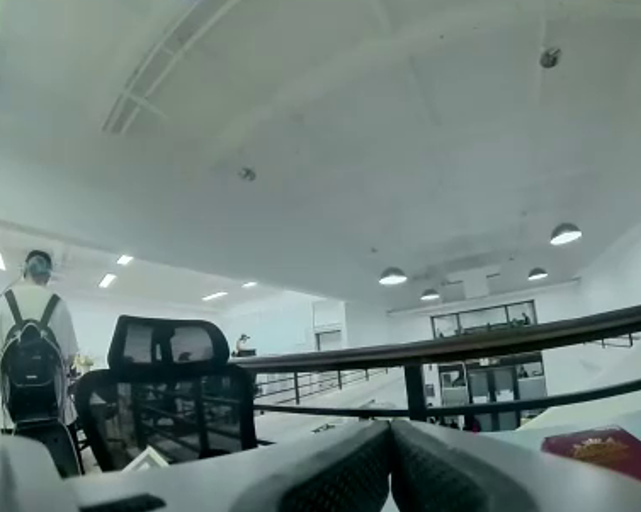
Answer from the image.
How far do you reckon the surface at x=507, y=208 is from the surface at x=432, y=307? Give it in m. 3.58 m
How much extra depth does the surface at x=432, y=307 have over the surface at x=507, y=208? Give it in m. 2.77 m
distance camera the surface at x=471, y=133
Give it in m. 2.62 m
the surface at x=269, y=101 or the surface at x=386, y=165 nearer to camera the surface at x=269, y=101
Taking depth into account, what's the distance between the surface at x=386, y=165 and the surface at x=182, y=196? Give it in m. 2.52 m
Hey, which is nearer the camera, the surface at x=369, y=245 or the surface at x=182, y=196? the surface at x=182, y=196
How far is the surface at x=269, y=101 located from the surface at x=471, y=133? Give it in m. 2.28 m
